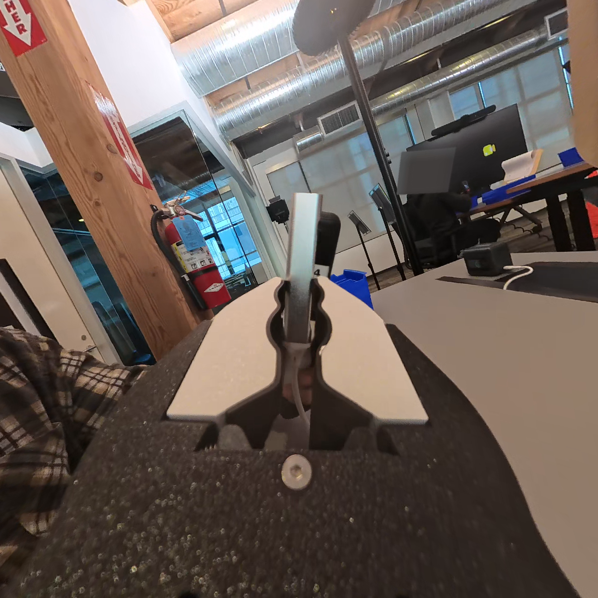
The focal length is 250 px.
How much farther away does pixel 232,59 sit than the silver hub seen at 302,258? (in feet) 7.1 ft farther.
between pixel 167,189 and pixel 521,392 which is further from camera Pixel 167,189, by depth.
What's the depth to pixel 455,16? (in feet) 9.1 ft.
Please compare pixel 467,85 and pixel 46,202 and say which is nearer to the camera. Pixel 46,202 is in front.
